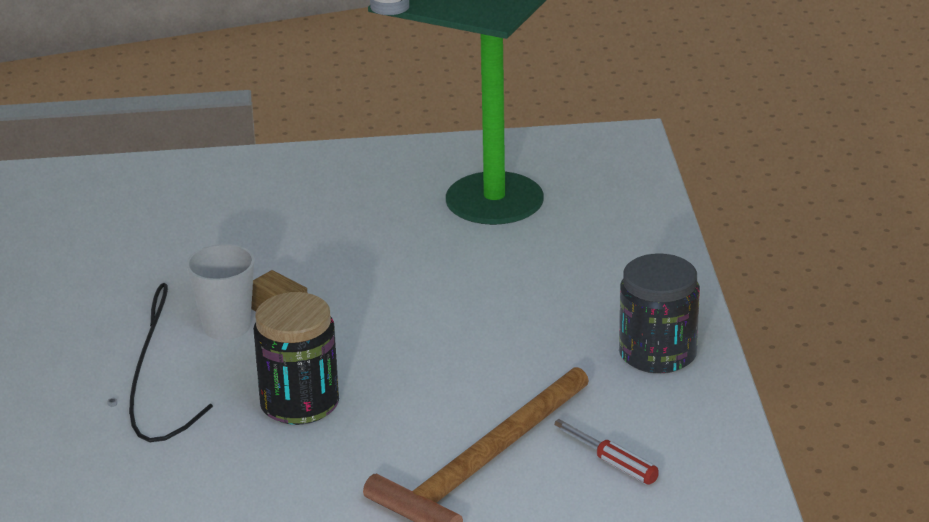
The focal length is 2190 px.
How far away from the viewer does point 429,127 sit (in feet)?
14.22

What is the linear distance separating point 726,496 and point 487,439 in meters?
0.26

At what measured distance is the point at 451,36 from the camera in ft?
15.34

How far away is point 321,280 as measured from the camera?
2599mm

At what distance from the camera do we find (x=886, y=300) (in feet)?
12.38

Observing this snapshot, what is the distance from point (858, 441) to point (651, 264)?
114.3cm

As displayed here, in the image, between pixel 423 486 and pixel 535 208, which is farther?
pixel 535 208

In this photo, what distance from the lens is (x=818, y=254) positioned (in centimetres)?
390.5

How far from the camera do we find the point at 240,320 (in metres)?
2.49

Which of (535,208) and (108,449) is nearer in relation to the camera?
(108,449)

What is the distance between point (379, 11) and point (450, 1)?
0.09 m

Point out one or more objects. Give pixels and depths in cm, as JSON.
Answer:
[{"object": "screwdriver", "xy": [615, 455], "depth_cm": 226.6}]

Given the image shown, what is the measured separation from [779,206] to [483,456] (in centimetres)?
188.8

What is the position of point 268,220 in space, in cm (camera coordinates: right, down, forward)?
(-24.3, -5.0, 271.9)

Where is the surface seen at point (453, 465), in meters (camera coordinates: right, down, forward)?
(-0.011, 0.210, 2.249)

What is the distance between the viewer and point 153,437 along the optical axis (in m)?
2.33

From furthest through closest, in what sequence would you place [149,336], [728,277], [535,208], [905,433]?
[728,277] > [905,433] > [535,208] > [149,336]

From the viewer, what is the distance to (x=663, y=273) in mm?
2392
